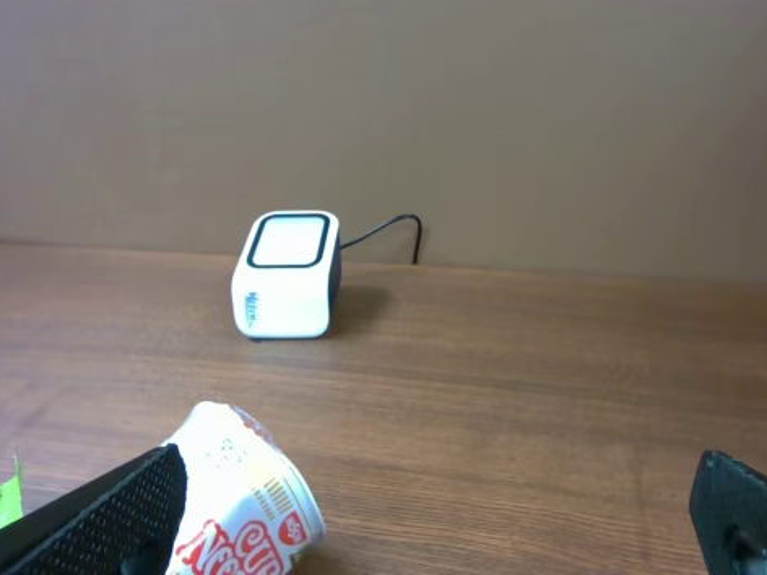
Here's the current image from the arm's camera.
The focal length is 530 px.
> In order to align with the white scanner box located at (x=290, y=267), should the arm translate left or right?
left
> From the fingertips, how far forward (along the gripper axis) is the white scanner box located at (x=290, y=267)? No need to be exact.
38 cm
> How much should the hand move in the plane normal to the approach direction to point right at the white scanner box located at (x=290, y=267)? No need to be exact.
left by 14 cm, then down by 12 cm
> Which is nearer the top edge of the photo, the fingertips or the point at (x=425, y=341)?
the point at (x=425, y=341)
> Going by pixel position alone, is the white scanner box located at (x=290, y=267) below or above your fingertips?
above
